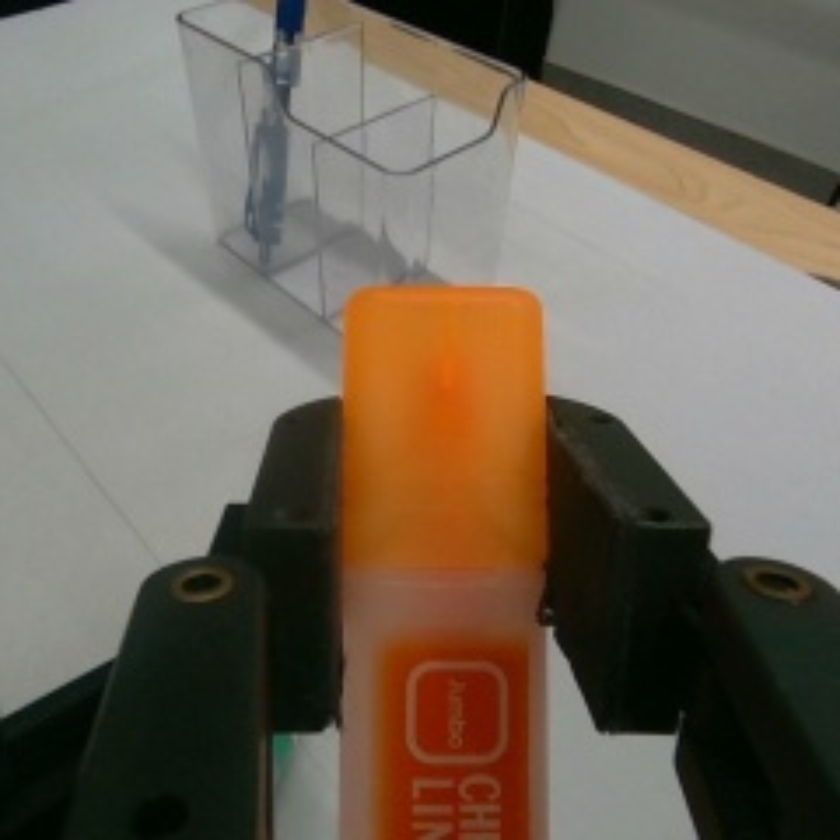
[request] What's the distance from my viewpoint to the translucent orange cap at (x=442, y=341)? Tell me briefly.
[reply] Roughly 96 millimeters.
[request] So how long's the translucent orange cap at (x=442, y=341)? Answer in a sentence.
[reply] I'd guess 35 millimeters.
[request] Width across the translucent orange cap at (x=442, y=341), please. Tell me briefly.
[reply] Something like 25 millimeters.
